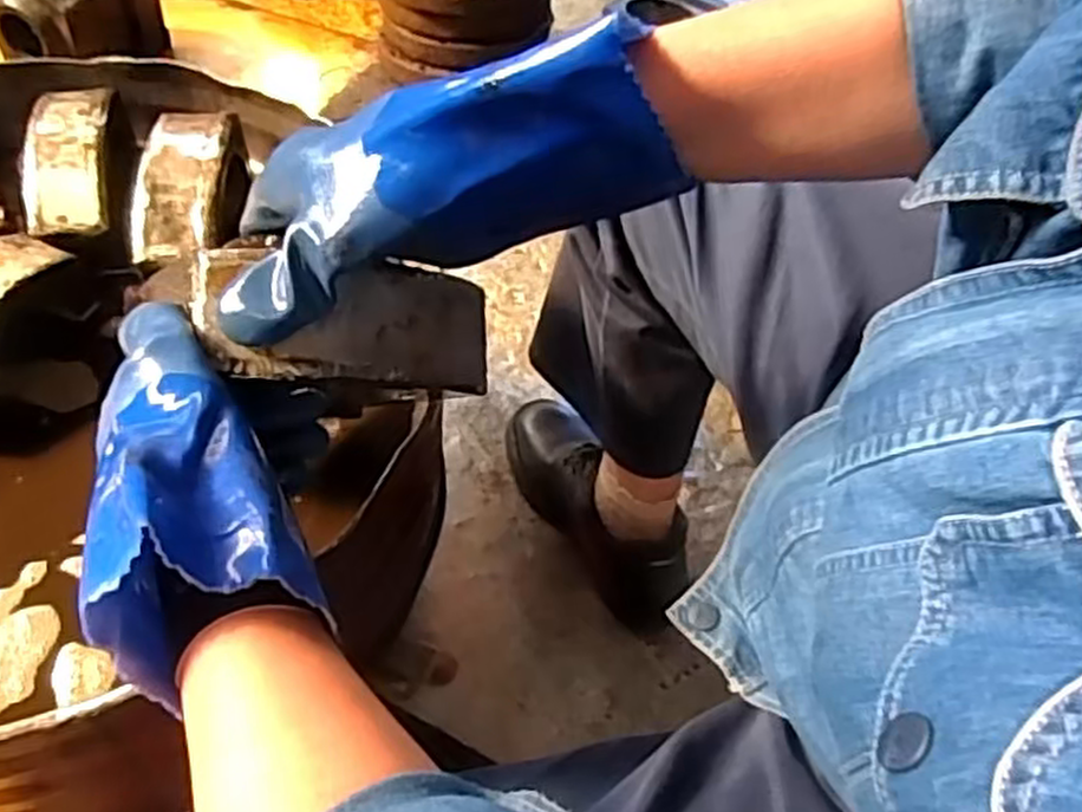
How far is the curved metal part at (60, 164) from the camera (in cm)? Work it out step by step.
Opposite edges: (67, 91), (63, 238)
Real size ≈ 11.8 cm
Apparent size = √((67 - 63)² + (238 - 91)²) = 147 px
Focal length ≈ 890 px
Distance from the camera = focal length × real size / apparent size = 890 × 11.8 / 147 = 71.4 cm
